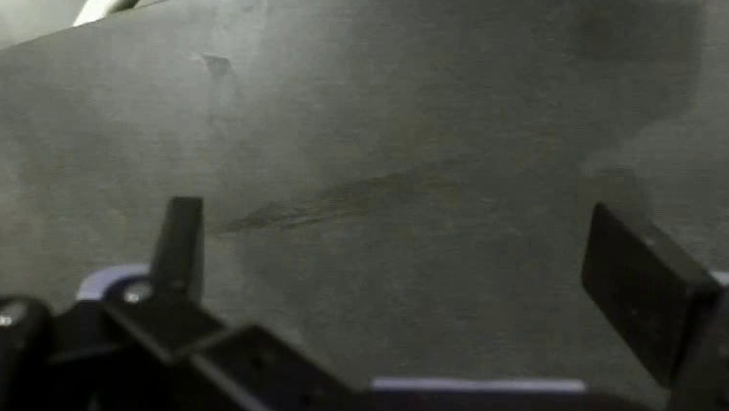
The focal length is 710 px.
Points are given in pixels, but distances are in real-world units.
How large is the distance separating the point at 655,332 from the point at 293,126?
0.673 feet

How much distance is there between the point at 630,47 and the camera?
273 mm

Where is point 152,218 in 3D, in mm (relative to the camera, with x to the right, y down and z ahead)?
(-111, 7, 363)

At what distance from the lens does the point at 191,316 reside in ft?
0.355

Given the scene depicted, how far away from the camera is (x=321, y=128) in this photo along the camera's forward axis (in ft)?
1.042

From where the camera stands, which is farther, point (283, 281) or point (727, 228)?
point (283, 281)

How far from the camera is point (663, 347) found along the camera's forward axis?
14.2cm

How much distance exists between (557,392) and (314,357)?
0.277m

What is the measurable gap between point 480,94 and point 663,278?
16.4 centimetres

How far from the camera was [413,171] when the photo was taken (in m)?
0.315

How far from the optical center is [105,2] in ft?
1.343

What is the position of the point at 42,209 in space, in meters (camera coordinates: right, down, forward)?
(-0.180, 0.003, 0.380)

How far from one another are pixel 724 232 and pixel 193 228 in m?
0.229

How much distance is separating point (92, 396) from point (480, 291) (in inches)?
9.38

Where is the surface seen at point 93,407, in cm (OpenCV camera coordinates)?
(-4.4, 3.3, 11.3)

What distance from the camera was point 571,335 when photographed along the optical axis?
32.7 cm

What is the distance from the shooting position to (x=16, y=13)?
1.368m

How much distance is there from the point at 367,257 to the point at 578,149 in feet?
0.344

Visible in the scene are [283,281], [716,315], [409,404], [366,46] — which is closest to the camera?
[409,404]

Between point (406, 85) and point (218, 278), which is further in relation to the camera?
point (218, 278)

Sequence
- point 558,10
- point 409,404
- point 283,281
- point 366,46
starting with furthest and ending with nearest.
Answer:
point 283,281
point 366,46
point 558,10
point 409,404

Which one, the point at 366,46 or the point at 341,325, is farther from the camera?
the point at 341,325

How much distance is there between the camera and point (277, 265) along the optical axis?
0.354 m
